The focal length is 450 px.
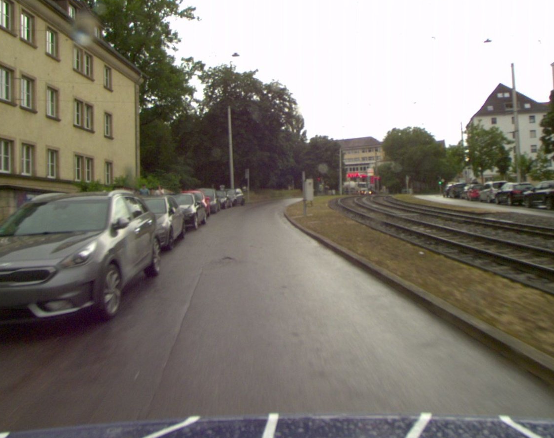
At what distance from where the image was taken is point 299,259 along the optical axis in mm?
10430

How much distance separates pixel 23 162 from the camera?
980 inches

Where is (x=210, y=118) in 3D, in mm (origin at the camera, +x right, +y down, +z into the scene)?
(-9021, -13466, 59180)

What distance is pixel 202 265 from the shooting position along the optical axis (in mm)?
9826

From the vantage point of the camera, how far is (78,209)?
20.8 feet

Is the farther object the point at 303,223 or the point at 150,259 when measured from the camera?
the point at 303,223

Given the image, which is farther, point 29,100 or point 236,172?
point 236,172

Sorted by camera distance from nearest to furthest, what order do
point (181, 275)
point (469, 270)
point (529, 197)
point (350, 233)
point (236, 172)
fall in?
point (469, 270), point (181, 275), point (350, 233), point (529, 197), point (236, 172)

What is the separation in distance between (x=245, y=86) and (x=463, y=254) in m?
49.6

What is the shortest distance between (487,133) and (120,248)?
52.4m

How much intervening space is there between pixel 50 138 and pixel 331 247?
22585 mm

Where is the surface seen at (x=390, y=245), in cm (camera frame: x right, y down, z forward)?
(270, 60, 1086)

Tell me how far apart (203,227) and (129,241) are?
1246 cm

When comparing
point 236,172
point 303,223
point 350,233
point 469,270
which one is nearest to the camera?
point 469,270

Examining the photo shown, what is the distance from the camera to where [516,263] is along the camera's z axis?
927 centimetres

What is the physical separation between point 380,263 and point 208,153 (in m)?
50.5

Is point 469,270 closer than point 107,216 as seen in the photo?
No

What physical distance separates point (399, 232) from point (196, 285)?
7.91 metres

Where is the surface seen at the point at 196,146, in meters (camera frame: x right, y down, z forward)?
(-10.62, -9.59, 58.36)

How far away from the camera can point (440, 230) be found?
48.8ft

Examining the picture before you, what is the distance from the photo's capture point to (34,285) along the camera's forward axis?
4.63 metres

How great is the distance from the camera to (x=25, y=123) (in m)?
24.7

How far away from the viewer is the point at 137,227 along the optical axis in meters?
7.32
